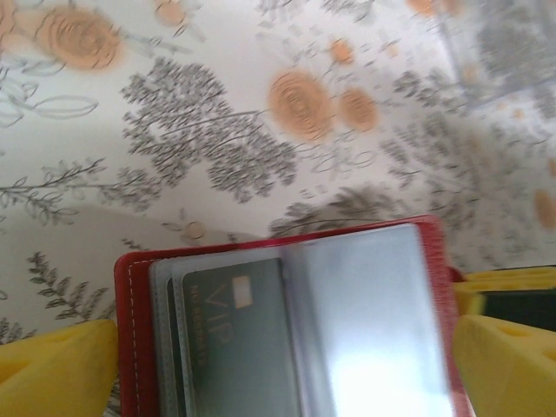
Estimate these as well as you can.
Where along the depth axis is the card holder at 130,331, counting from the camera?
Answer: Roughly 4 inches from the viewpoint.
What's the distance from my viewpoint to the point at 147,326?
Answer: 4 inches or so.
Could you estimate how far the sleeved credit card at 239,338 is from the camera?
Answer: I'd estimate 4 inches.
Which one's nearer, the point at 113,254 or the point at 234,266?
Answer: That would be the point at 234,266.
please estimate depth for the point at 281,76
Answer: Around 7 inches.
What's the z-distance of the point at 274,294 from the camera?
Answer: 4 inches.
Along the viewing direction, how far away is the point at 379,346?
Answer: I'd say 5 inches.
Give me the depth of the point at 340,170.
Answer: 8 inches from the camera.
